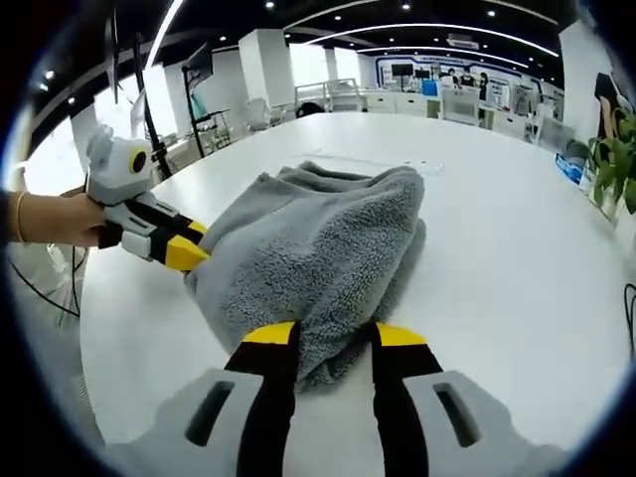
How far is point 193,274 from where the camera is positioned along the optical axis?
158 millimetres

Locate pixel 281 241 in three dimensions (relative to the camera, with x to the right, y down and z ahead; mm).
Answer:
(-30, 6, 135)

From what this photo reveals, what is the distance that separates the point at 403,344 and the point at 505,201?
27.7 cm

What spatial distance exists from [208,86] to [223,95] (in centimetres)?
44.7

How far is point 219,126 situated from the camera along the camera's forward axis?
2048 millimetres

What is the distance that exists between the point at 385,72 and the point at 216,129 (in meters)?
5.75

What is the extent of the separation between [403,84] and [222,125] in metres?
4.64

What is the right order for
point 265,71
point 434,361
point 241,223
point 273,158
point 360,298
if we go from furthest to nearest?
point 265,71 > point 273,158 > point 241,223 > point 360,298 > point 434,361

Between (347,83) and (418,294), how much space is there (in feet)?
10.09

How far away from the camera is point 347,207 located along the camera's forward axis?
13.4 centimetres

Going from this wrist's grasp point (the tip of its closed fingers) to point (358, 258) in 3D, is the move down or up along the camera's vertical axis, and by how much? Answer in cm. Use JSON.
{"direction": "up", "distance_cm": 4.0}

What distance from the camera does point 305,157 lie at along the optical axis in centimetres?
41.5

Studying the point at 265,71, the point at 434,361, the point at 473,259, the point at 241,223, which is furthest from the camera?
the point at 265,71

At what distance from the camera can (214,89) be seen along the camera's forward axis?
3.35 meters

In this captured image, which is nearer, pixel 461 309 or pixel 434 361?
pixel 434 361

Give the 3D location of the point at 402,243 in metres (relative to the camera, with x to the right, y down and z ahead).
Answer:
(0.046, 0.007, 0.126)

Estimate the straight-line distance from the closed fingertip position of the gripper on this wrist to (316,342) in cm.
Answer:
3.3

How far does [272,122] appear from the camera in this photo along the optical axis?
3268 mm

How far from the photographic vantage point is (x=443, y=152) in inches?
14.66

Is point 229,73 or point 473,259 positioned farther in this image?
point 229,73

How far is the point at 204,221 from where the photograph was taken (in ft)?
0.90

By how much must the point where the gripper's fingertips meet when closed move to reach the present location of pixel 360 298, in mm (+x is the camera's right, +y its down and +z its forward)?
(6, -19, -19)

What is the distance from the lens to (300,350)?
0.318ft

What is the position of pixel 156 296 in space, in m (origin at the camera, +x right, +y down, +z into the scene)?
(-0.190, 0.072, 0.167)

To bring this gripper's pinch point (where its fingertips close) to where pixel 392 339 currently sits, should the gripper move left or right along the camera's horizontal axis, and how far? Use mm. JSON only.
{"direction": "right", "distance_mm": 18}

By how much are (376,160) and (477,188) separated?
184mm

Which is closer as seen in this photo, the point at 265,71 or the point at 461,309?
the point at 461,309
